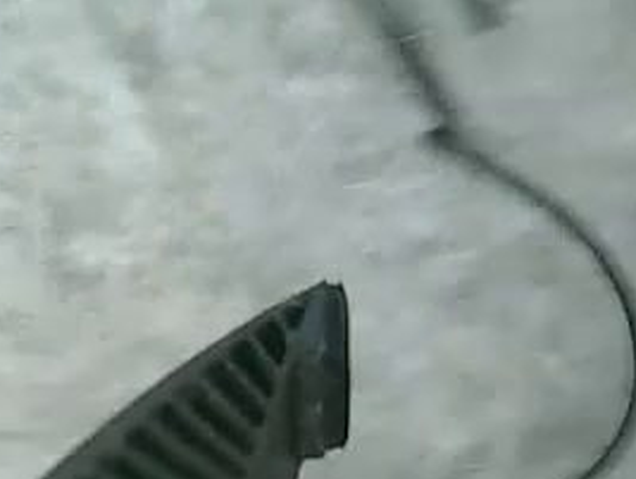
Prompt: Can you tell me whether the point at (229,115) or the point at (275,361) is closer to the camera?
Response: the point at (275,361)

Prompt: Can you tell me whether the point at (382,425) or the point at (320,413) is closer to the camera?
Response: the point at (320,413)

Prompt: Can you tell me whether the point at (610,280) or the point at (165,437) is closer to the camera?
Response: the point at (165,437)

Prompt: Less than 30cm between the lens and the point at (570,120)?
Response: yep

